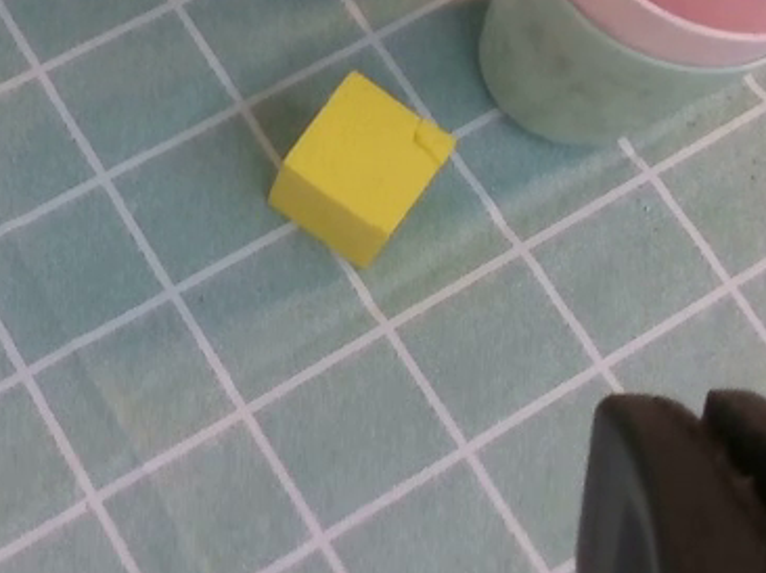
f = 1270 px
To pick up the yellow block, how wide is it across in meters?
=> I'd estimate 0.035 metres.
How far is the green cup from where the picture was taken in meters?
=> The green cup sits about 0.325 metres away.
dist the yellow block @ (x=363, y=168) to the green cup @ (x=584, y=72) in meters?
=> Close to 0.062 metres.
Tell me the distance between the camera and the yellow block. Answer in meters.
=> Depth: 0.340 metres.
